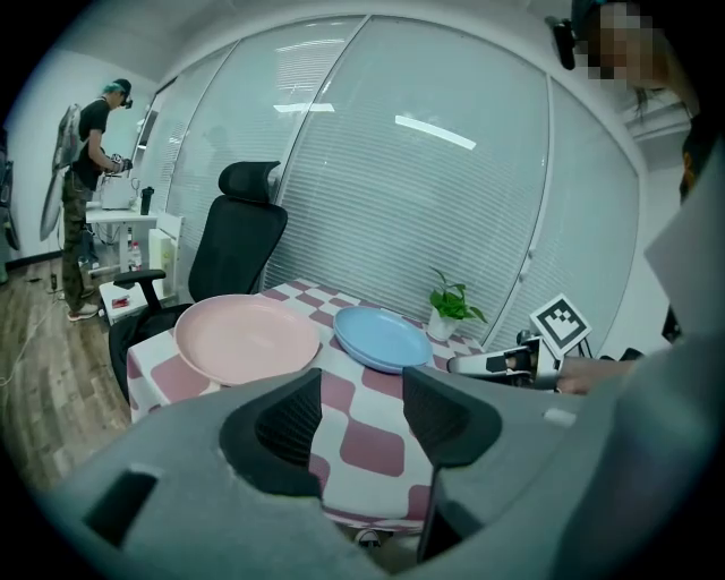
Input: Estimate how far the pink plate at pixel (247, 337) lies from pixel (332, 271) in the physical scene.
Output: ~465 mm
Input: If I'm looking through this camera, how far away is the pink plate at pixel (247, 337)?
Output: ~282 mm
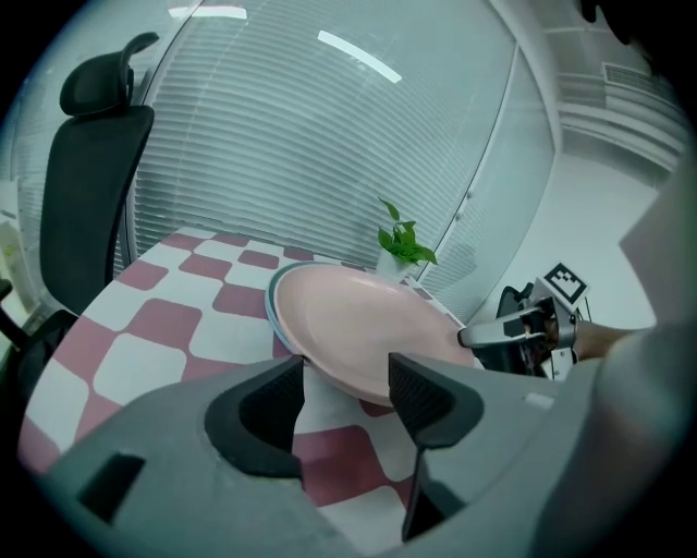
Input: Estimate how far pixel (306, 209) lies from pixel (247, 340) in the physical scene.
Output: ~377 mm
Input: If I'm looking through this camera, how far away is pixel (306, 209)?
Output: ~437 mm
